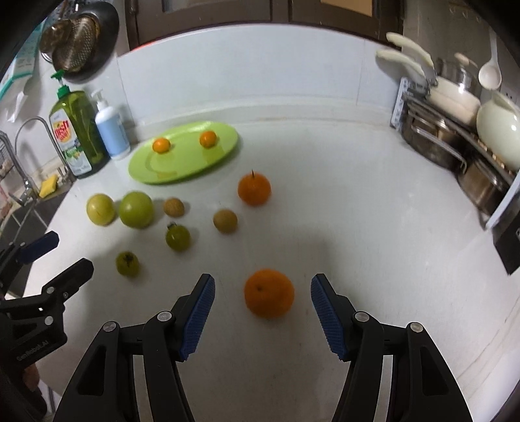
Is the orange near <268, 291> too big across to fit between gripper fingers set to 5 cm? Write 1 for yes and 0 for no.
0

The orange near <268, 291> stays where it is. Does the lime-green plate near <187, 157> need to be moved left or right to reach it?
Right

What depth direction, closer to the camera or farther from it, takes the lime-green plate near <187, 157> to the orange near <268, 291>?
Closer

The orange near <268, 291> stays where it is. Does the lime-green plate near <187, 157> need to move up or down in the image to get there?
Down

